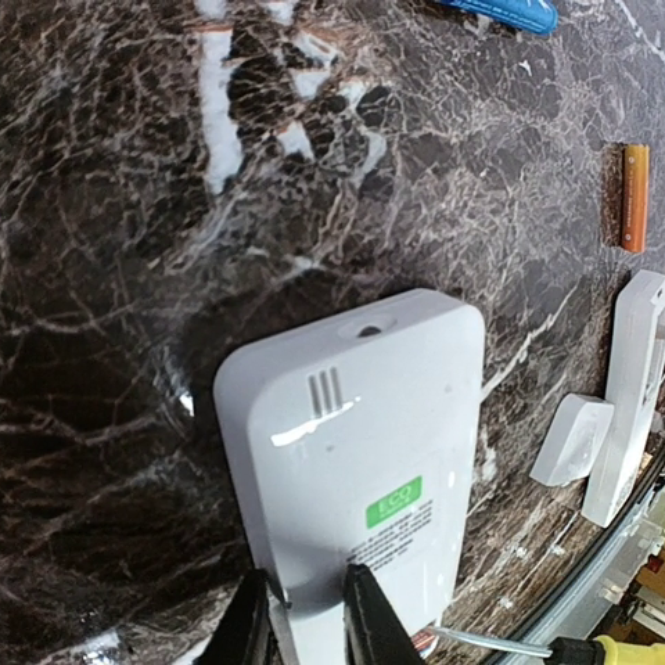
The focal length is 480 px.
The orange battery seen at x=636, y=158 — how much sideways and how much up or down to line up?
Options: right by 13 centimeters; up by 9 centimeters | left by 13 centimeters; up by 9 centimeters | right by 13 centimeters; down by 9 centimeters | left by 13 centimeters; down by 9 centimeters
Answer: right by 13 centimeters; up by 9 centimeters
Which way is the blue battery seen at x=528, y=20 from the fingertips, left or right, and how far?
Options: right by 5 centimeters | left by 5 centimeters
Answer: right by 5 centimeters
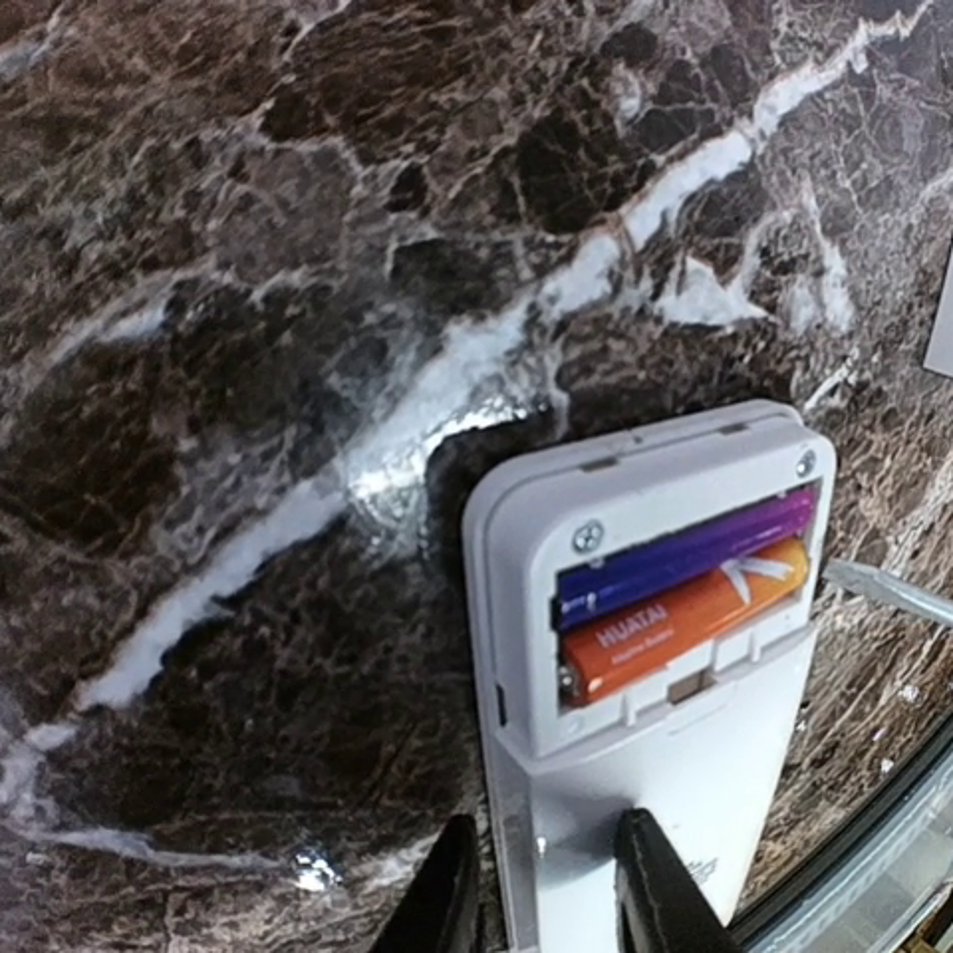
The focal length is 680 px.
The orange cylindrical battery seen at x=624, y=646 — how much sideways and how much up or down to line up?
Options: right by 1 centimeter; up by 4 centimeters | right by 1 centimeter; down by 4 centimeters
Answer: right by 1 centimeter; up by 4 centimeters
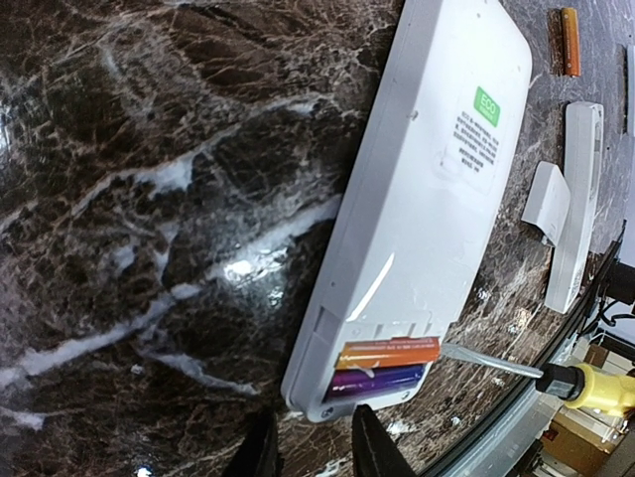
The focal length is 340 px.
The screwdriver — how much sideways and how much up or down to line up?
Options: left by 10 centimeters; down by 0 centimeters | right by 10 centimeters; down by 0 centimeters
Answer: right by 10 centimeters; down by 0 centimeters
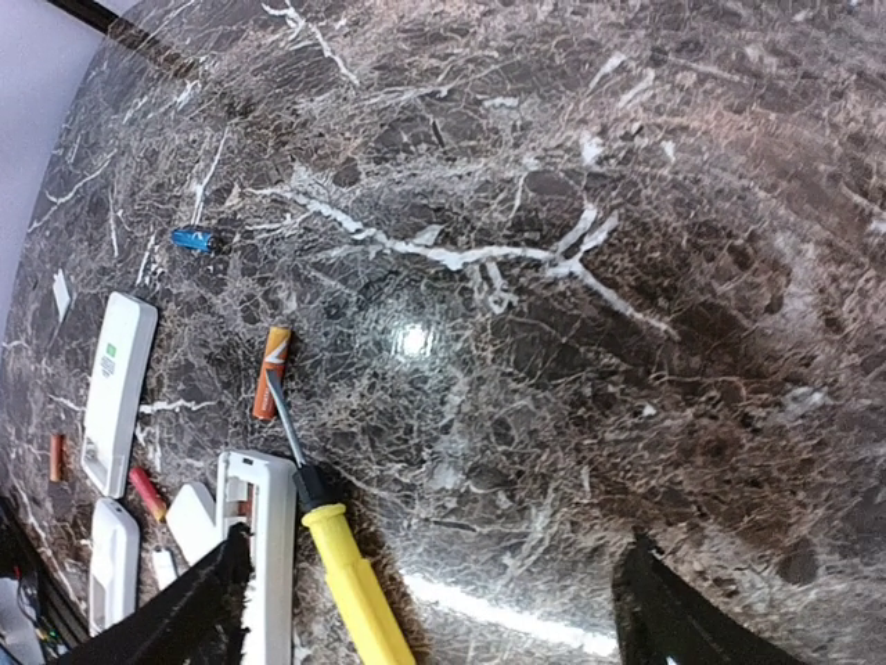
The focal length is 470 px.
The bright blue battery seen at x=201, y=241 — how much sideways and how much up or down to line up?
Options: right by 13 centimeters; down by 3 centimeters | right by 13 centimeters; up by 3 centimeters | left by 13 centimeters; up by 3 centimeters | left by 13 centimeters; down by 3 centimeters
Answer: left by 13 centimeters; up by 3 centimeters
